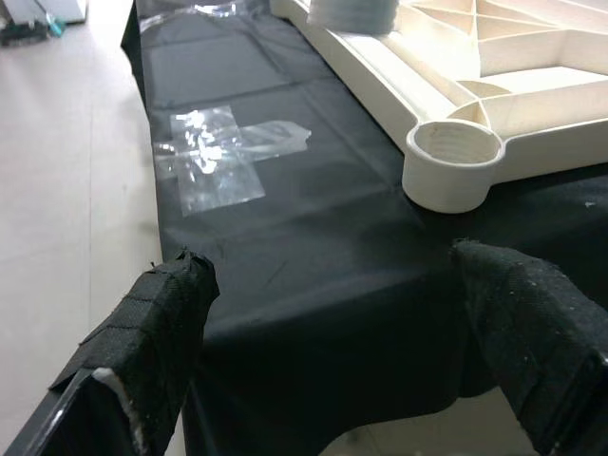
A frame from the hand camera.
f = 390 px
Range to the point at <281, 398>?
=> Around 0.218 m.
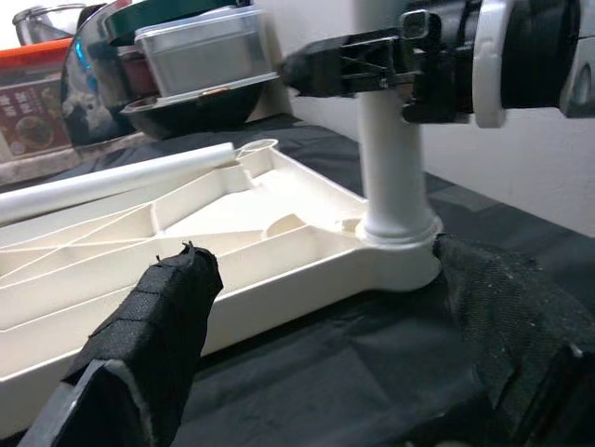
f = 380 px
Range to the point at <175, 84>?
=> Around 0.790 m.
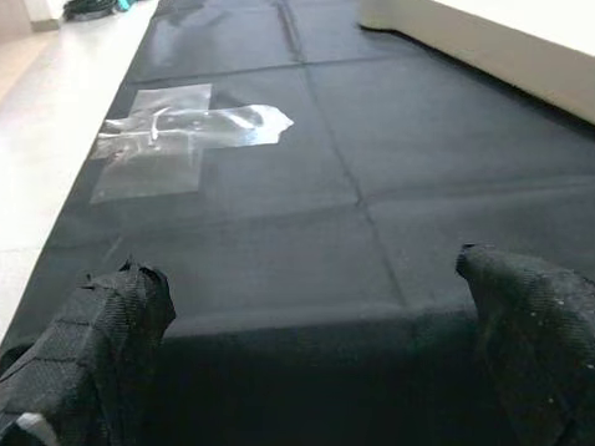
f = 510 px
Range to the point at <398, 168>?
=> Around 0.282 m.
